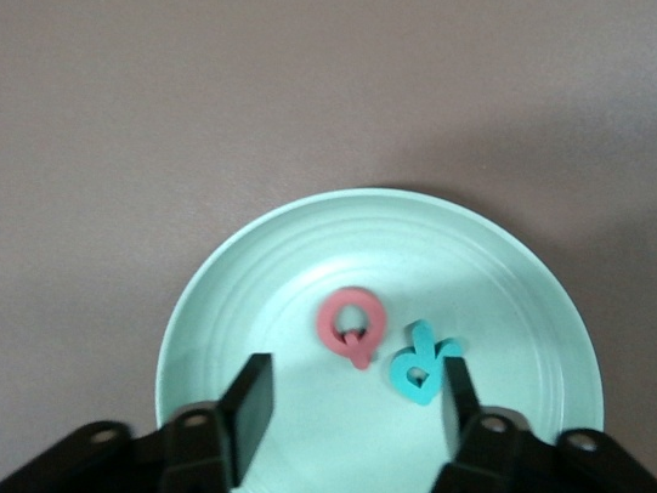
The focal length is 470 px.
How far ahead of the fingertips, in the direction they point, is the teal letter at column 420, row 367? About 5.5 cm
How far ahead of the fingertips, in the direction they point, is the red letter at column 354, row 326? About 6.4 cm
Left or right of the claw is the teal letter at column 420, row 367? Right
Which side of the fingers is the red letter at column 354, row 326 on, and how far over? Left 0.5 cm
